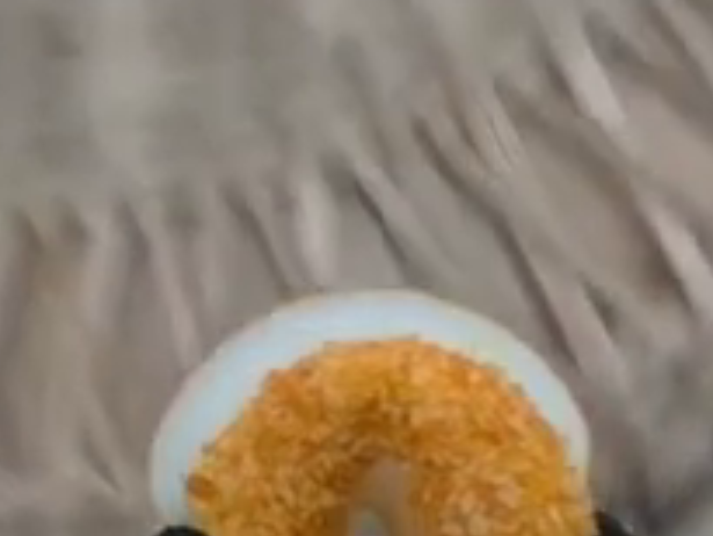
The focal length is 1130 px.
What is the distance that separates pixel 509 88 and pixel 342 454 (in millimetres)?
69

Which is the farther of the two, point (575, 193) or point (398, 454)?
point (575, 193)

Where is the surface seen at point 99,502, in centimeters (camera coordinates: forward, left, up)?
(13.4, 3.2, -2.9)

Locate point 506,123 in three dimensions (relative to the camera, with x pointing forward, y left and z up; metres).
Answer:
(0.146, -0.018, 0.018)

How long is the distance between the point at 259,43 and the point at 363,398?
2.68 inches

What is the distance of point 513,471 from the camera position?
91mm

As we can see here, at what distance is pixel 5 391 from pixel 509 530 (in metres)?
0.07

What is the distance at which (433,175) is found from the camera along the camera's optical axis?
0.472 ft

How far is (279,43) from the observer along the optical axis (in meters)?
0.15

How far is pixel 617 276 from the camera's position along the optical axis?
0.463ft

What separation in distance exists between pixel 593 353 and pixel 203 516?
6.3cm

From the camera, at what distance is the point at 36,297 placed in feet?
0.45

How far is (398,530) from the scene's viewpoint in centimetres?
9.3

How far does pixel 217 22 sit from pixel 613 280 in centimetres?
6.0

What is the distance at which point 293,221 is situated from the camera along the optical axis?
14.2 cm

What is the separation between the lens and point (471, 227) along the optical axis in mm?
142

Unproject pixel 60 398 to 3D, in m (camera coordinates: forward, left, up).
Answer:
(0.136, 0.037, -0.016)

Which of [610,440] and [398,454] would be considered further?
[610,440]

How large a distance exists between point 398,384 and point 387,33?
6.7 centimetres

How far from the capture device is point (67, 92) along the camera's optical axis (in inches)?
5.67

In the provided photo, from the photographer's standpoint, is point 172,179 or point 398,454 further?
point 172,179
